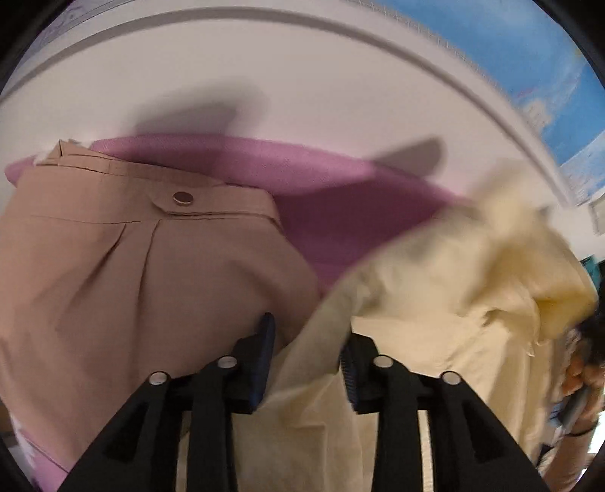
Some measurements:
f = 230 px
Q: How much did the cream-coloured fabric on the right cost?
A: I can't tell from the photo what the cream-coloured fabric cost.
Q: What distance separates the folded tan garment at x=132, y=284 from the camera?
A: It's 92 millimetres away.
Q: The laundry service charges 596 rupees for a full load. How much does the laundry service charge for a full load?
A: 596 rupees
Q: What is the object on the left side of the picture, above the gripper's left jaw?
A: A pair of pinkish-tan pants
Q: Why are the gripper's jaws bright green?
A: The gripper's jaws are not green; they are black.
